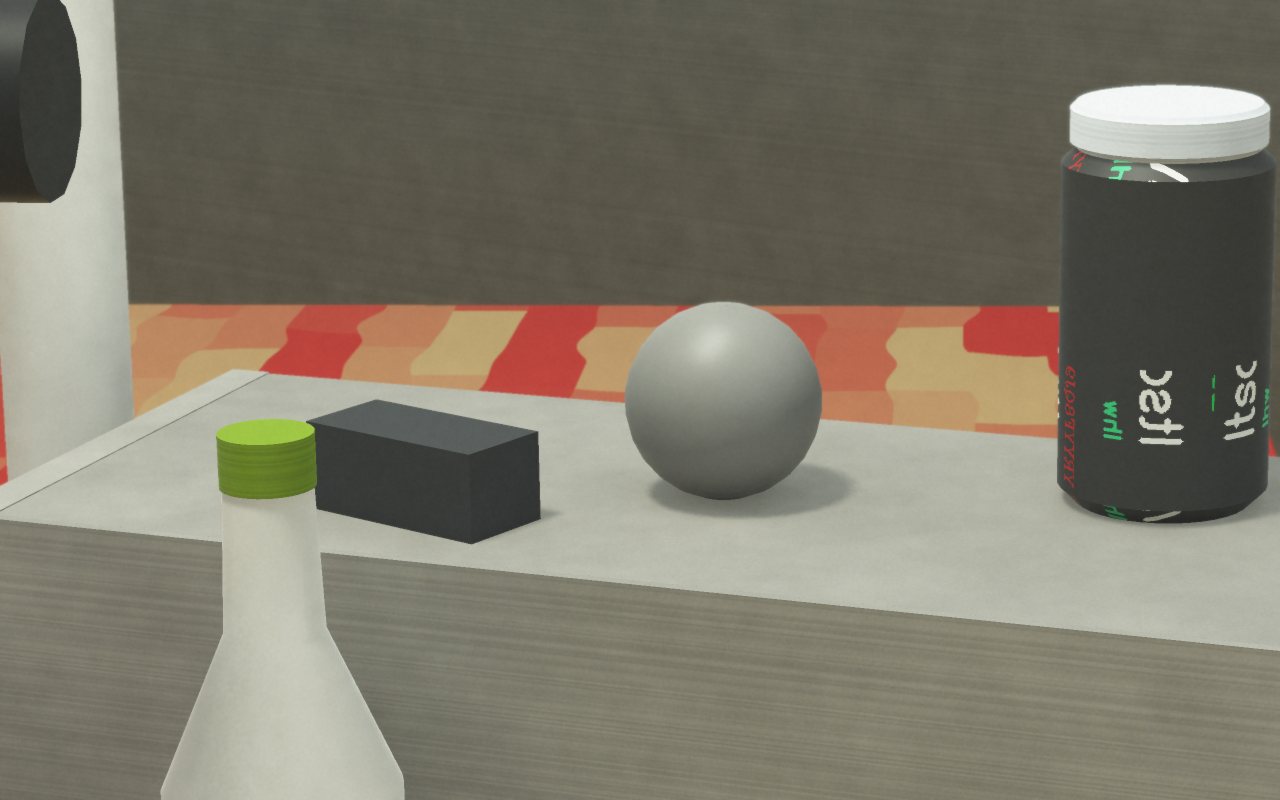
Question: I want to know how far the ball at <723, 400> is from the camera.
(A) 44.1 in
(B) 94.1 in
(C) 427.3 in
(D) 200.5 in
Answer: (A) 44.1 in

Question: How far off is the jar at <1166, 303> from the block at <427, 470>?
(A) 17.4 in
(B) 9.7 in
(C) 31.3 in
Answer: (B) 9.7 in

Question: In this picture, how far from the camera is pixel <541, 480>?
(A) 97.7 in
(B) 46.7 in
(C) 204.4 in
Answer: (B) 46.7 in

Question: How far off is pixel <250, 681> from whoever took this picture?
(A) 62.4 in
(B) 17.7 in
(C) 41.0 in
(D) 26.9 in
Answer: (C) 41.0 in

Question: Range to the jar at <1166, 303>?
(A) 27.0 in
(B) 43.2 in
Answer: (B) 43.2 in

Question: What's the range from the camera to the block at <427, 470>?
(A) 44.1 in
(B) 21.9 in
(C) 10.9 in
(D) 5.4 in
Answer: (A) 44.1 in

